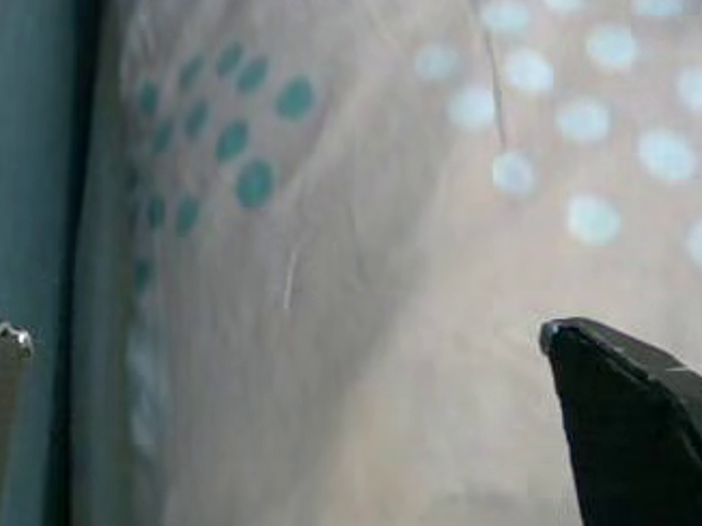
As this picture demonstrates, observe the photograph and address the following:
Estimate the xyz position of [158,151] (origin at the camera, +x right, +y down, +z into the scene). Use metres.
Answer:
(-0.066, -0.038, 0.295)

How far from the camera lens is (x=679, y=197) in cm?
22.0

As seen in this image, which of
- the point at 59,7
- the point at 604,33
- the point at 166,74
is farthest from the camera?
the point at 59,7

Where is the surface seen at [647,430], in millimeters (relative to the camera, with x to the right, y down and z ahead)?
(29, 16, 91)

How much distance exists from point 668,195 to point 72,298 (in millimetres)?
233

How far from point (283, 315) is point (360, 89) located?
72mm

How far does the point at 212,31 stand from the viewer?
302mm

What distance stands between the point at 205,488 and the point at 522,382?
0.079 m

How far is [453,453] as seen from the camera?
0.650ft

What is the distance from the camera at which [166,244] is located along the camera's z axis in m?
0.269

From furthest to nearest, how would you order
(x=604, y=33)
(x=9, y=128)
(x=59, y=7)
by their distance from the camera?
(x=59, y=7)
(x=9, y=128)
(x=604, y=33)

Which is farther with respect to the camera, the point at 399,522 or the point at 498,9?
the point at 498,9

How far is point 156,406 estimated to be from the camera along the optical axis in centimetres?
24.2

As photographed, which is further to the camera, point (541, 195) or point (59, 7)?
point (59, 7)

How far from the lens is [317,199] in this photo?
0.784 feet

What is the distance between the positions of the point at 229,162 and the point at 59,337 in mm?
113

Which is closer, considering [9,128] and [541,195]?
[541,195]

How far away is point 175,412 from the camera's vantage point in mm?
233

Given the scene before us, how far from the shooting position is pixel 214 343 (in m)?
0.235

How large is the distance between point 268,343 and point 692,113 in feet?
0.394

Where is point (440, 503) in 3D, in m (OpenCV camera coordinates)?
(0.019, 0.053, 0.197)

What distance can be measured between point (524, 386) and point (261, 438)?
0.062 meters

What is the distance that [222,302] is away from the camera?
0.239m
